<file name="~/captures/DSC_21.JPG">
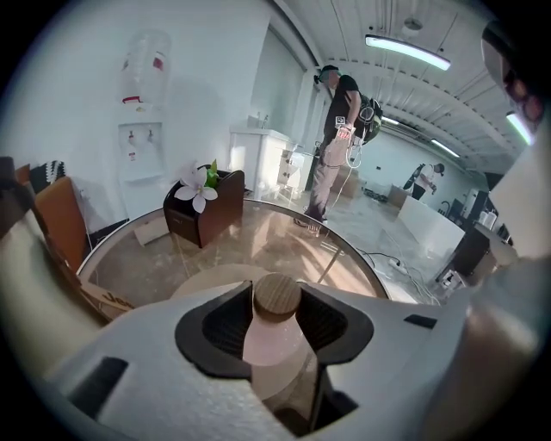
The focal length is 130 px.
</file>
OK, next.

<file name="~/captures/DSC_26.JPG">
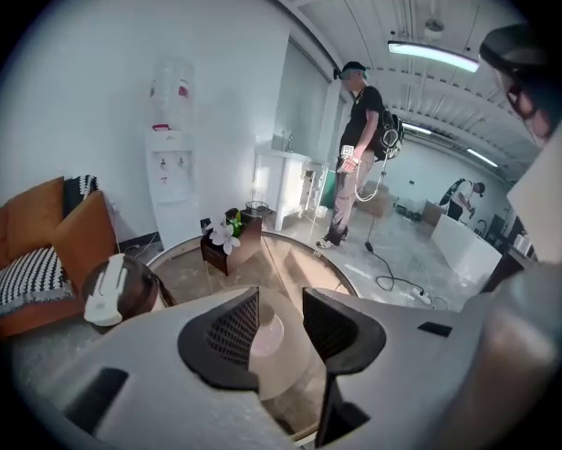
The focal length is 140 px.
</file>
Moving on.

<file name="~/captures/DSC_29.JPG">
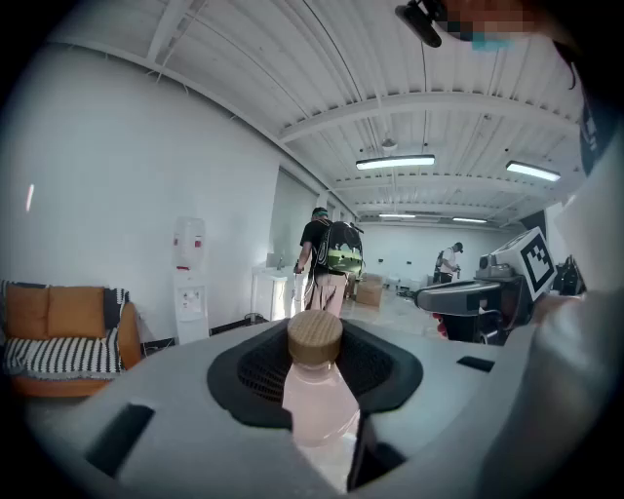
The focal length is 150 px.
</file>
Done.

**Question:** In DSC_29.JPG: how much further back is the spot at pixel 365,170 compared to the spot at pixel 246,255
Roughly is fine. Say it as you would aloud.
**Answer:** ninety-eight centimetres

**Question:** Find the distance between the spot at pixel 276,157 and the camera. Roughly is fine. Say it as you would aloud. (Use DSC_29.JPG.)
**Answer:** two hundred nine centimetres

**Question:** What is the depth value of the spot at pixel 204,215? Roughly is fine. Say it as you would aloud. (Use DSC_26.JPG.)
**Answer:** one hundred twenty-five centimetres

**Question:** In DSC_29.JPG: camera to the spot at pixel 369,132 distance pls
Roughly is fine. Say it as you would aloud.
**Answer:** one hundred seventy-three centimetres

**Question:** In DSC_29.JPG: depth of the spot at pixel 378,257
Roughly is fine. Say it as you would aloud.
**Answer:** five hundred thirty-seven centimetres

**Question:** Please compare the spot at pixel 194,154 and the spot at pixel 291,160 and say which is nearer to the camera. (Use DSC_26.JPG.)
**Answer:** the spot at pixel 194,154

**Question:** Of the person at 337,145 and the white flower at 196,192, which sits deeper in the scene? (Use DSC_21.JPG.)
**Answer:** the person

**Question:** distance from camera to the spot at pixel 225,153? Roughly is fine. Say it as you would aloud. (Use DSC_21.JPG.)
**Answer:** one hundred twenty-six centimetres

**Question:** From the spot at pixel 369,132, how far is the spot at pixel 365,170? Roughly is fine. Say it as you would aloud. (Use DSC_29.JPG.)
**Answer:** one hundred thirteen centimetres

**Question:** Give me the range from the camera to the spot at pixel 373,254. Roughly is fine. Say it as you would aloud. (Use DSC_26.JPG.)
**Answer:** one hundred thirty-five centimetres

